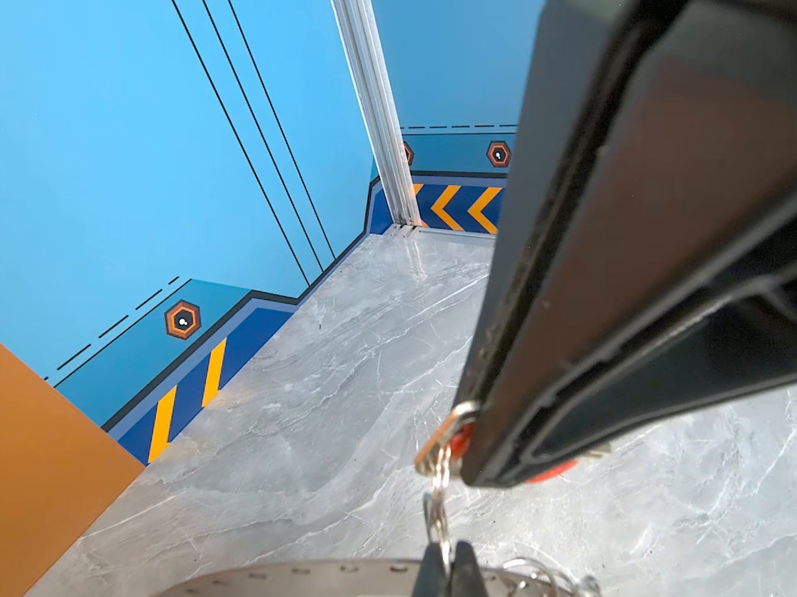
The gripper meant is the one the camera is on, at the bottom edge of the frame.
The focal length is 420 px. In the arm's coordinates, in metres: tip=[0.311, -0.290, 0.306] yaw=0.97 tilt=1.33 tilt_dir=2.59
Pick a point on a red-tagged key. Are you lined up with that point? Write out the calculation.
Red-tagged key: pixel (464, 436)
Going straight down, the gripper lands: below the image
Offset right in the image ≈ 0.010 m
Offset up in the image ≈ 0.013 m
Image right, in the arm's axes = (cos(yaw), sin(yaw)) = (cos(0.97), sin(0.97)) = (0.565, 0.825)
Image up, in the arm's axes = (-sin(yaw), cos(yaw)) = (-0.825, 0.565)
Move = offset right × image right + offset up × image up = 0.010 × (0.565, 0.825) + 0.013 × (-0.825, 0.565) = (-0.005, 0.016) m
Target = tip + move = (0.311, -0.290) + (-0.005, 0.016) = (0.306, -0.274) m
Distance to move = √((-0.005)² + 0.016²) = 0.017 m
Lined up (within 0.02 m)? 0.017 < 0.02, so yes
